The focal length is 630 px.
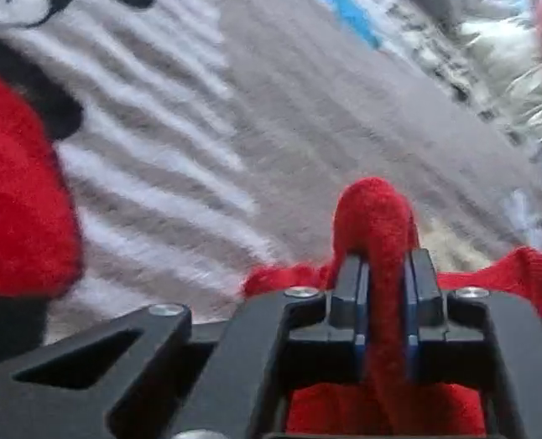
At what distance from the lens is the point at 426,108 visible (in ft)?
1.770

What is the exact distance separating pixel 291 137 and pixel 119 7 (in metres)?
0.103

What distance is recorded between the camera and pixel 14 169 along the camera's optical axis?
0.158 meters

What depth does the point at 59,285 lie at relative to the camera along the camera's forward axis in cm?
14.8

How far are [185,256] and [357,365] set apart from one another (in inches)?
3.55

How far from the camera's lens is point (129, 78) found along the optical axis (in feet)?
0.743

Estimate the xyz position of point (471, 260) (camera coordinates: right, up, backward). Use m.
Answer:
(0.123, -0.028, -0.374)

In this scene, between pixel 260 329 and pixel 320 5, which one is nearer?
pixel 260 329

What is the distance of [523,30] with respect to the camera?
101.3cm

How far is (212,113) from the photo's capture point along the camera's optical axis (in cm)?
25.8

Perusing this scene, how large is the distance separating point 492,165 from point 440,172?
174 mm

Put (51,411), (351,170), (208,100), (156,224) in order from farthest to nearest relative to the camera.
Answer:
(351,170) > (208,100) > (156,224) > (51,411)

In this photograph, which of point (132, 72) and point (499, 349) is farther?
point (132, 72)

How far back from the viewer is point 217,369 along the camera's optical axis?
0.284 ft

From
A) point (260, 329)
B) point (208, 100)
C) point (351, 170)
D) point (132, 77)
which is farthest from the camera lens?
point (351, 170)

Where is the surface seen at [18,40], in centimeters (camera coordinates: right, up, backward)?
(-8.6, 5.5, -19.0)

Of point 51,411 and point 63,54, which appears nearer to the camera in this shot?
point 51,411

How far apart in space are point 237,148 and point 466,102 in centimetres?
51.4

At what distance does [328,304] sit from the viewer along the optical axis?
0.391 feet

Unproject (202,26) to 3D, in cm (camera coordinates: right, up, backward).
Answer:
(-3.6, 9.6, -30.4)

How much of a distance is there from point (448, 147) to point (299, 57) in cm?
18.0

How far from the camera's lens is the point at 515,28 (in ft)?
3.365

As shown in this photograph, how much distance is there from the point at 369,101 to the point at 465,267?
0.143 metres
